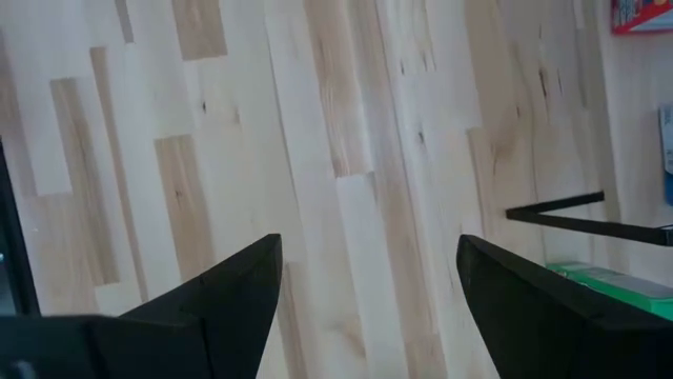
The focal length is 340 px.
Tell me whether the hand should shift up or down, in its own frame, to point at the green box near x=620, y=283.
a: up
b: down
b: down

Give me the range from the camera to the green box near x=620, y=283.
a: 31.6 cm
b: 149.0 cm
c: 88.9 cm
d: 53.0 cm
a: 31.6 cm

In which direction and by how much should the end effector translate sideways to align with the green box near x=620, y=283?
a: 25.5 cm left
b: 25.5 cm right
b: 25.5 cm right

